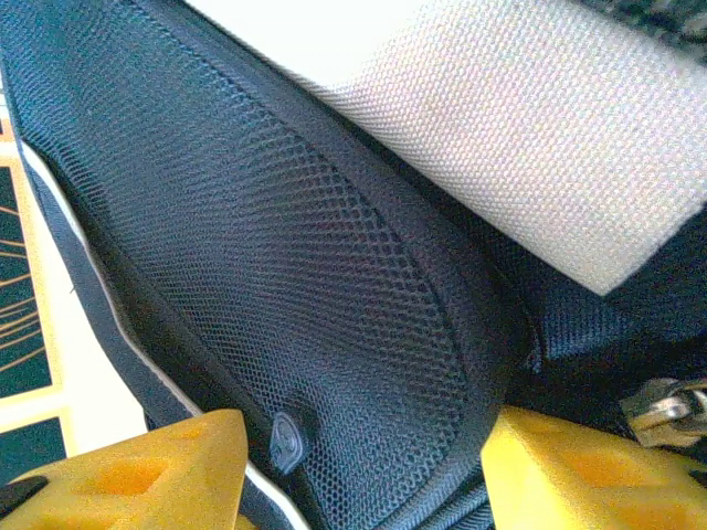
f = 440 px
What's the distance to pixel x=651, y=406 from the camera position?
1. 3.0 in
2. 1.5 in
1
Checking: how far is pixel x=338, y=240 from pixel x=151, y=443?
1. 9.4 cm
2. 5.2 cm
2
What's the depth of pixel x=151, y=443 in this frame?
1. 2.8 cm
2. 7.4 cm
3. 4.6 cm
2
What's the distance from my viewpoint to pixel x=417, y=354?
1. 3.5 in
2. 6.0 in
1
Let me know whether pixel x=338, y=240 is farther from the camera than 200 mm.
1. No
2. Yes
1
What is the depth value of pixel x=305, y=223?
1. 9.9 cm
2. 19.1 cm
1
